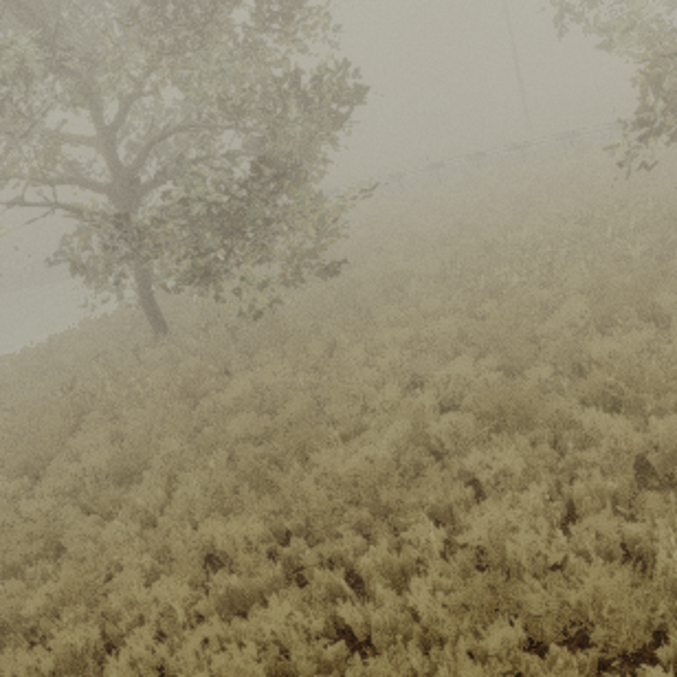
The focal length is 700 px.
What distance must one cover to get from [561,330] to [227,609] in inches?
221

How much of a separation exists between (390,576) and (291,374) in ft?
19.1

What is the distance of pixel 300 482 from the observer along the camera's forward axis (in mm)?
7798

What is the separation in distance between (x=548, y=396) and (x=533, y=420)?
50 cm

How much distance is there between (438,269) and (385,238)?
5.35 m

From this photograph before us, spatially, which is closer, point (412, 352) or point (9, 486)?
point (9, 486)

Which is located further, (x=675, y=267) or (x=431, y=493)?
(x=675, y=267)

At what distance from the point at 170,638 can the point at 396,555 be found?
2.18m

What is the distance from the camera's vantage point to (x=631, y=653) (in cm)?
513

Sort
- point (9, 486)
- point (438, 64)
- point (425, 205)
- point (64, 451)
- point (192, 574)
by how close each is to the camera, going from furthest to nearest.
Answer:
point (438, 64), point (425, 205), point (64, 451), point (9, 486), point (192, 574)

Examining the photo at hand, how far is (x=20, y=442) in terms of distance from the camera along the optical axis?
483 inches

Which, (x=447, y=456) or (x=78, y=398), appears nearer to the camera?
(x=447, y=456)

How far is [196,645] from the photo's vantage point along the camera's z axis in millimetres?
5637

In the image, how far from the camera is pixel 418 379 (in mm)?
10961

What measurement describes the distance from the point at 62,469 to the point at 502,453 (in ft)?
22.8

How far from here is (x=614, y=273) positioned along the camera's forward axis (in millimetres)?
12324

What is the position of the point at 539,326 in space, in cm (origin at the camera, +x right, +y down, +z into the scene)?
(279, -16, 1044)

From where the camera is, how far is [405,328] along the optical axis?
11726mm

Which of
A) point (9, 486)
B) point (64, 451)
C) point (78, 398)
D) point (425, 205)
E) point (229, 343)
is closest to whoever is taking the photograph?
point (9, 486)

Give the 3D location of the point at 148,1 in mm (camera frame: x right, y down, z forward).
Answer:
(-3276, -5730, 11734)

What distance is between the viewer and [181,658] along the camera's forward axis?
18.6 feet
